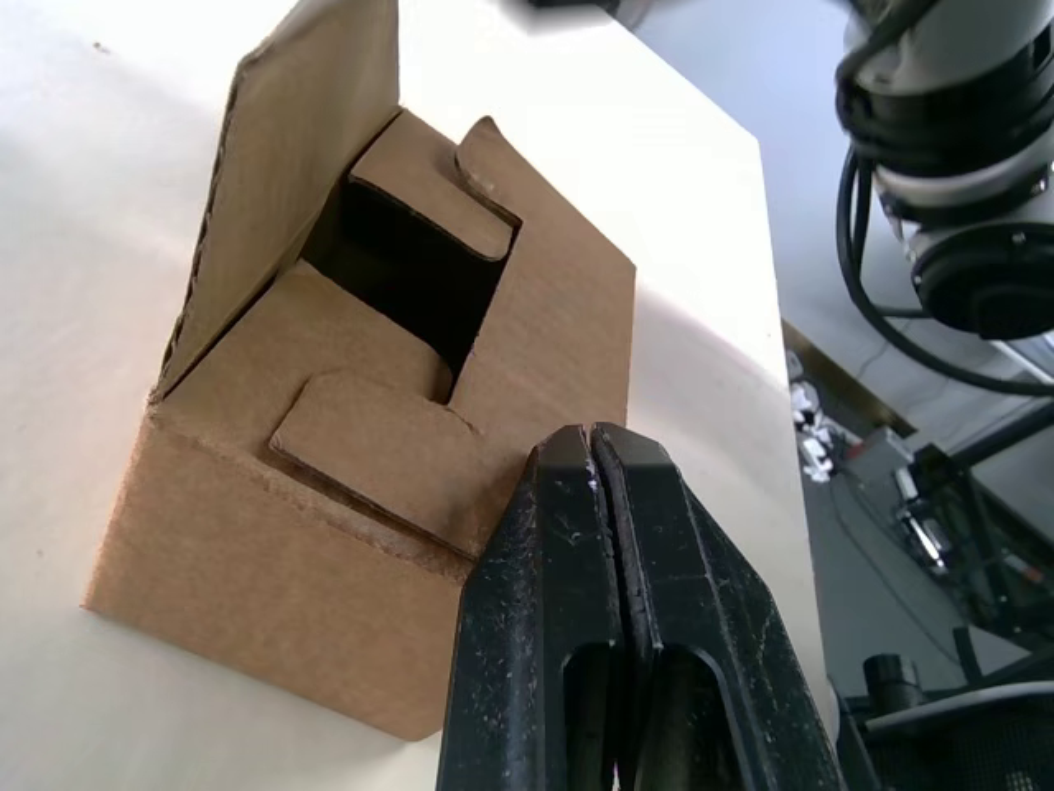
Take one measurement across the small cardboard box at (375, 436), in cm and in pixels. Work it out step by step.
Physical span ≈ 11.6 cm
Endpoints: (302, 695), (458, 145)
Span in the image = √((458 − 302)² + (695 − 145)²) = 572 px
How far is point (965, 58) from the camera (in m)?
0.184
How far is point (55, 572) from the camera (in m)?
0.106
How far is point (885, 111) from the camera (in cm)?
20.1
